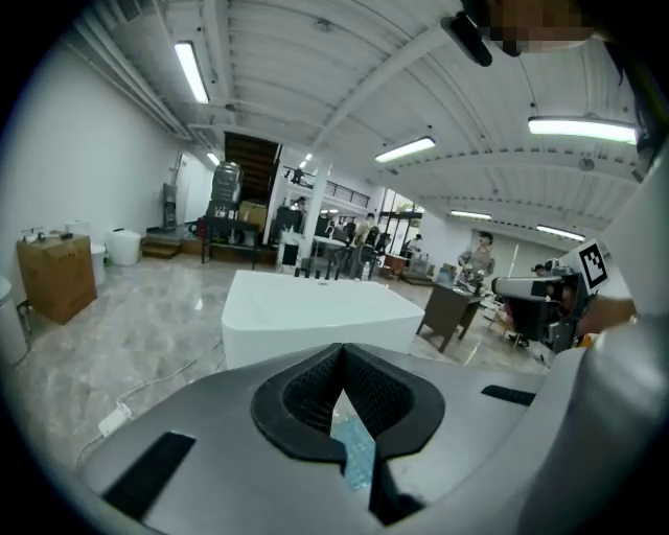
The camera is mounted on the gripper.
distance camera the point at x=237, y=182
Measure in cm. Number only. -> 280
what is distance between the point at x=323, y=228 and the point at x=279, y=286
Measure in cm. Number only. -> 289
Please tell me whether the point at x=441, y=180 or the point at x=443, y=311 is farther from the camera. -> point at x=441, y=180
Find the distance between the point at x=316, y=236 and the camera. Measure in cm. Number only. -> 372
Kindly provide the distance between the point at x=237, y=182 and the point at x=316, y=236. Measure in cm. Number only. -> 214
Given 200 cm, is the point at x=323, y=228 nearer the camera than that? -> no
